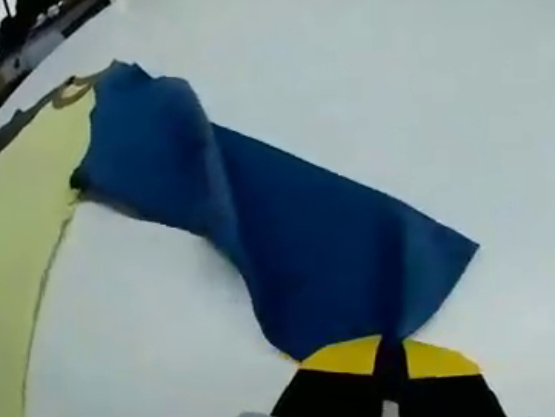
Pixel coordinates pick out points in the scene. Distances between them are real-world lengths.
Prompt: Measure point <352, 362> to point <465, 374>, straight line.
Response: 34 mm

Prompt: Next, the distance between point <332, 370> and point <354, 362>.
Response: 7 mm

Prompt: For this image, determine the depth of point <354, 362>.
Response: 90 mm

